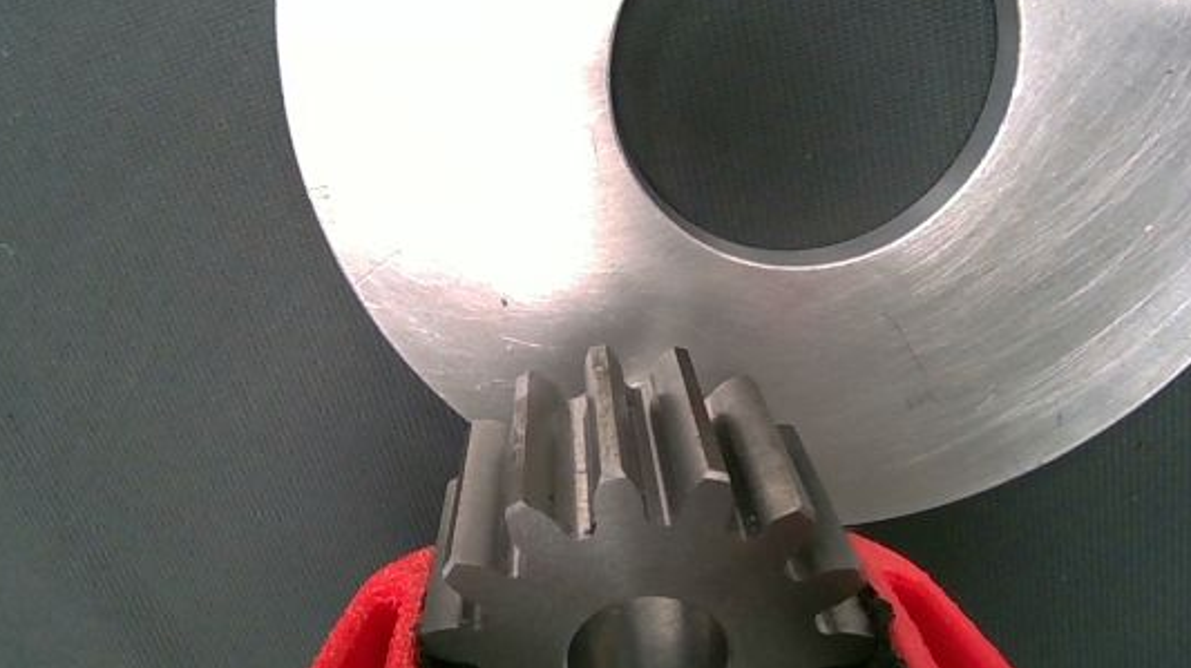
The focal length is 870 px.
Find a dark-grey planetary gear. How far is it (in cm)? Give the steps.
Pixel: (637, 593)
Edge pixels: (425, 620), (840, 524)
Size in pixels = √((840 − 425)² + (620 − 524)²) = 426 px
Actual size ≈ 3.9 cm
Distance from the camera = focal length × actual size / size in pixels = 870 × 3.9 / 426 = 8.0 cm
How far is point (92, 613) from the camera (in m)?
0.16
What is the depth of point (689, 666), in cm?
8.5
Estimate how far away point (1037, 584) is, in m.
0.14
